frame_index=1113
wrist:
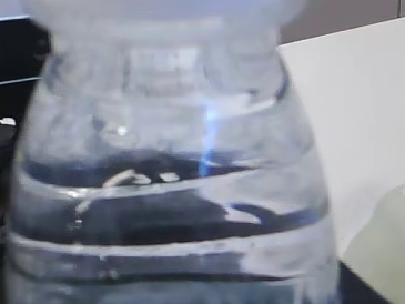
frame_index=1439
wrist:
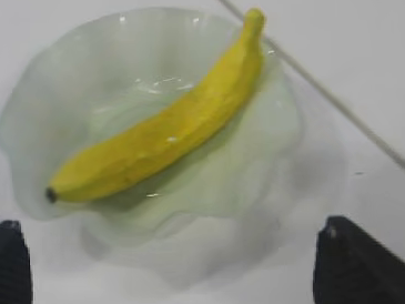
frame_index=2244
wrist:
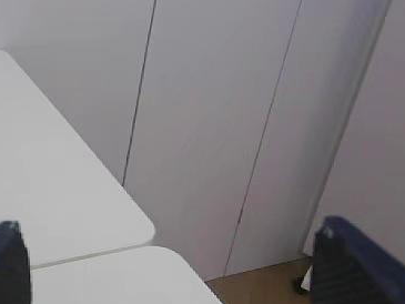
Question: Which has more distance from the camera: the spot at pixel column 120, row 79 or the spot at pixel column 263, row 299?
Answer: The spot at pixel column 263, row 299

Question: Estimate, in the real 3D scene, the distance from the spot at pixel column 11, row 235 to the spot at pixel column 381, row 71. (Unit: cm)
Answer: 147.3 centimeters

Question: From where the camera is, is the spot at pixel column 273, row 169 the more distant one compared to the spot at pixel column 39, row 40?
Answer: Yes

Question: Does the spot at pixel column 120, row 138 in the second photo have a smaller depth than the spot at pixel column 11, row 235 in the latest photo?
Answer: No

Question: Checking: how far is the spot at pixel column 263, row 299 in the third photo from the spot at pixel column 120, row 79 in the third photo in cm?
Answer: 80.9 centimeters

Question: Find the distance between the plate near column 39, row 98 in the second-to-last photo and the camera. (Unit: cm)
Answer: 43.8 centimeters

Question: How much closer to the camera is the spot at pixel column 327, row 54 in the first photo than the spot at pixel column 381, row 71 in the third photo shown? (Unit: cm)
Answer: 73.3 centimeters

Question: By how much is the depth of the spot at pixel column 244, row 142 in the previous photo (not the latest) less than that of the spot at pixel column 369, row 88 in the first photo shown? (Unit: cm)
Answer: 24.1 centimeters

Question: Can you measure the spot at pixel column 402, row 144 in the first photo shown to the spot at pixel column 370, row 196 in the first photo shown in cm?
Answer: 8.2 centimeters

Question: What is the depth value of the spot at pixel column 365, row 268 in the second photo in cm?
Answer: 9.6 centimeters

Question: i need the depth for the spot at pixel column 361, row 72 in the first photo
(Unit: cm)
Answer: 69.0 centimeters

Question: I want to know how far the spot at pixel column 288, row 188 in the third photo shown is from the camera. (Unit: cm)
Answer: 164.1 centimeters

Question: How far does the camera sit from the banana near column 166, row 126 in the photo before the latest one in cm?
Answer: 41.9 centimeters

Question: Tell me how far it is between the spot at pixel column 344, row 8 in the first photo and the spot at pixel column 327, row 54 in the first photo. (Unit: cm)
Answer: 67.9 centimeters

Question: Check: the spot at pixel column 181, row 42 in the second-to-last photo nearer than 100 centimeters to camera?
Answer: Yes

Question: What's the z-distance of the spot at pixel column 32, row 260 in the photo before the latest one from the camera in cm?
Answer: 40.0 centimeters

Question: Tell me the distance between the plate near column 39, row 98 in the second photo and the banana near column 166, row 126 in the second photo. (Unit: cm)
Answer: 11.0 centimeters

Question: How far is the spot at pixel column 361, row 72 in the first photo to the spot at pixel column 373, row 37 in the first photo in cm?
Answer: 8.4 centimeters

